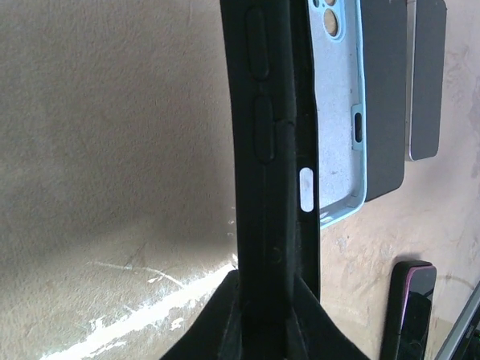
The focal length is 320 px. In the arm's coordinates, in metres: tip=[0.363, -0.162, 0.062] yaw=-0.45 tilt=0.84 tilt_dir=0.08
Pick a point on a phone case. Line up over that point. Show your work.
Phone case: at (338, 50)
Spot straight below the gripper: (181, 253)
Error right in the picture ~ 0.105 m
Error up in the picture ~ 0.104 m
Picture right, in the arm's axes = (cos(yaw), sin(yaw)) = (cos(-0.45), sin(-0.45)) = (0.900, -0.435)
Picture up, in the arm's axes = (-sin(yaw), cos(yaw)) = (0.435, 0.900)
Move = error right * picture right + error up * picture up = 0.105 * (0.900, -0.435) + 0.104 * (0.435, 0.900) = (0.140, 0.048) m
New position = tip + move = (0.363, -0.162) + (0.140, 0.048) = (0.503, -0.114) m
Length of the move = sqrt(0.140**2 + 0.048**2) = 0.148 m
Lined up before moving (within 0.02 m)? 0.148 >= 0.02, so no
